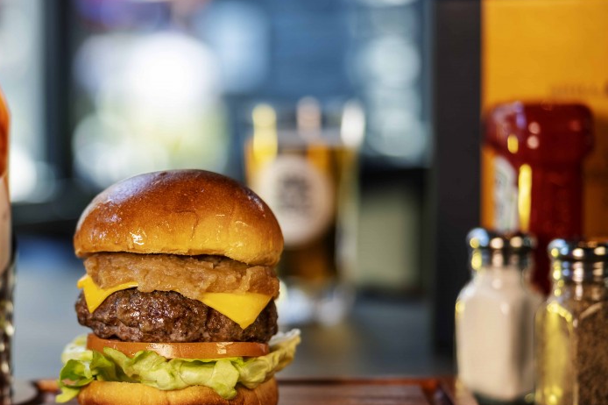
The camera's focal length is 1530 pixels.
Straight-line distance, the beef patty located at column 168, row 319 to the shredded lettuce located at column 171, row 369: 2.7 centimetres.
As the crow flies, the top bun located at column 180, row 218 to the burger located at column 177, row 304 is 4.5 centimetres.
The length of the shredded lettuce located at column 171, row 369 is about 11.7 centimetres.
